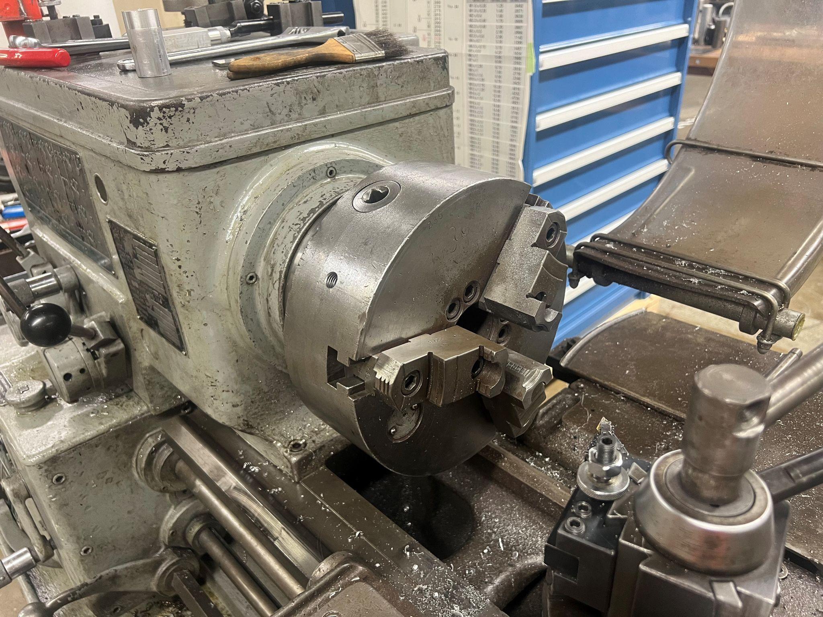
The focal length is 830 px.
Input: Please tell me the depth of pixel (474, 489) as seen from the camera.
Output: Somewhere near 1007 mm.
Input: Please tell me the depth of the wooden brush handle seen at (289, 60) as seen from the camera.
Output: Somewhere near 931 mm.
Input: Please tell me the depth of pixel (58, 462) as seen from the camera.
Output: Somewhere near 1058 mm.
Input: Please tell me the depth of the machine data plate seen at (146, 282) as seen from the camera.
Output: Somewhere near 968 mm.
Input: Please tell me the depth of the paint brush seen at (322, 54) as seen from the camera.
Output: Somewhere near 959 mm.
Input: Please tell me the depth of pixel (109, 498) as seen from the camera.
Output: Somewhere near 1135 mm.
